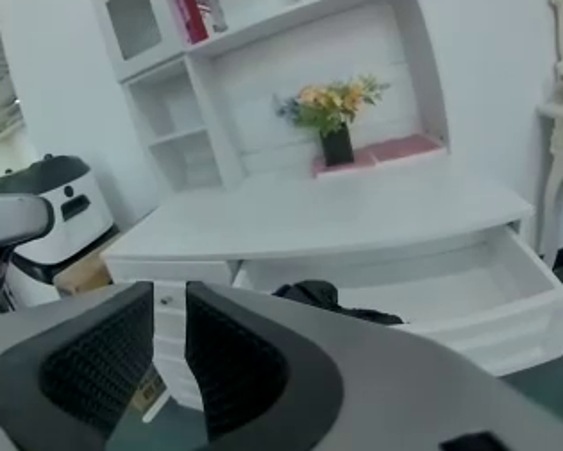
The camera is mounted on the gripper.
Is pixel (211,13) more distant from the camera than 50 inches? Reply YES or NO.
NO
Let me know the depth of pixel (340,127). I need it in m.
0.82
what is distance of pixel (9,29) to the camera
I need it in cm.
80
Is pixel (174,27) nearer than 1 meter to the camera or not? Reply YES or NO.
YES
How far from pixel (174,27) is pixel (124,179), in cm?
87
